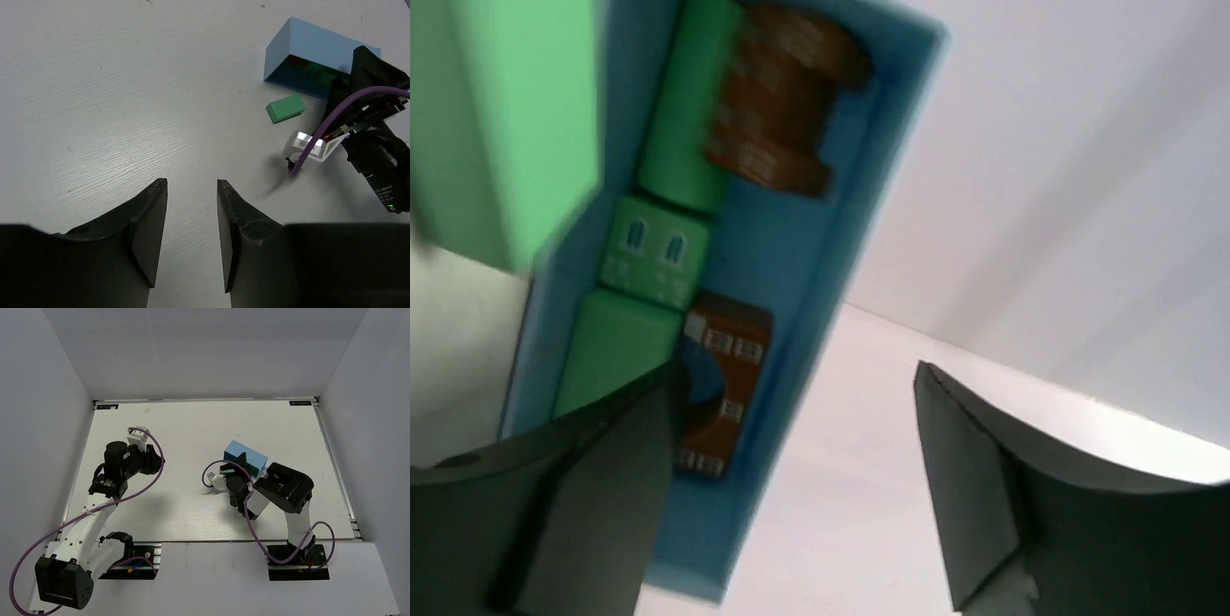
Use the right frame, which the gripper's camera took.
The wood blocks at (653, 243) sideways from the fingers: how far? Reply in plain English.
Roughly 43 millimetres to the left for the wood blocks at (653, 243).
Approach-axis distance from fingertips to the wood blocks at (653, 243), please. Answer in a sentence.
I'd say 28 millimetres.
